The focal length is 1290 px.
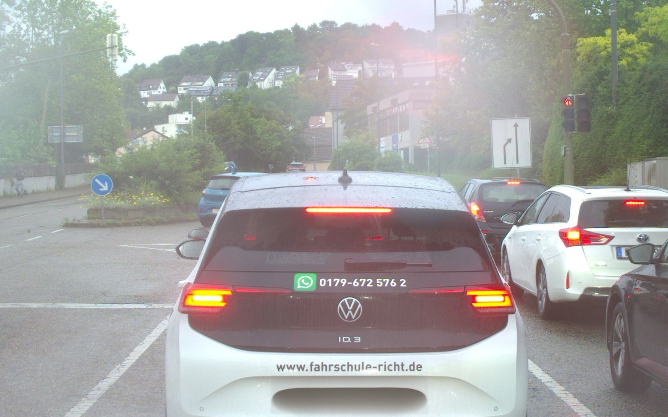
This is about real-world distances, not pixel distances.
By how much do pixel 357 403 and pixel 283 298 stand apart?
0.57 meters

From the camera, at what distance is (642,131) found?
3026cm

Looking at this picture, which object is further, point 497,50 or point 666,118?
point 497,50

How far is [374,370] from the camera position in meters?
5.72

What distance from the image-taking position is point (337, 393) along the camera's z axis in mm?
5702

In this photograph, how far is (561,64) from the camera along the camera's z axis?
145 ft

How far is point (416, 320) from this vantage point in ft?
19.3

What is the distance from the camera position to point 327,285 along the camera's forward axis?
5.80 metres

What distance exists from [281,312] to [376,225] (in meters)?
0.58

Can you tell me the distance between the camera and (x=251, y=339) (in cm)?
588

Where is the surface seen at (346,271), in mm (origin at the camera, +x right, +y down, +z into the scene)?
(57, 281, 5770)

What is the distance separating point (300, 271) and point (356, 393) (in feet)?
1.96

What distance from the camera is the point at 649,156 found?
96.7 feet

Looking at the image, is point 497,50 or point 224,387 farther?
point 497,50

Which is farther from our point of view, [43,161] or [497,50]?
[43,161]

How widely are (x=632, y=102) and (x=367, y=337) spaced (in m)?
26.8

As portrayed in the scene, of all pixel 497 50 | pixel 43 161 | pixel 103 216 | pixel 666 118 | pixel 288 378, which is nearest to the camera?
pixel 288 378

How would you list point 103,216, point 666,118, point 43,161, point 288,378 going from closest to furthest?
point 288,378
point 666,118
point 103,216
point 43,161

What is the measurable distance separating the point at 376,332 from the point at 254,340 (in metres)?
0.56

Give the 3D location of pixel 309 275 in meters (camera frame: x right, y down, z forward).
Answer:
(-0.11, 0.30, 5.75)

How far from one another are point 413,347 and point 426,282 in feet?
1.08

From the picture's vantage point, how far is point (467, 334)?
580cm

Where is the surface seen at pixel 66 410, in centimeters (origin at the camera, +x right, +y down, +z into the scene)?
(-175, 131, 842)
